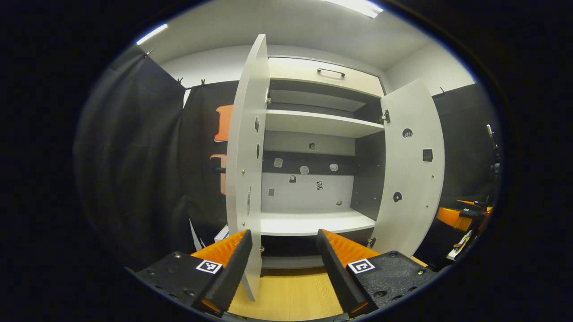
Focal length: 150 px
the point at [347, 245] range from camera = 87 millimeters.
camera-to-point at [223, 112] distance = 669 millimeters.
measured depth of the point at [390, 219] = 279 millimeters.
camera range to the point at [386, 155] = 329 millimeters.
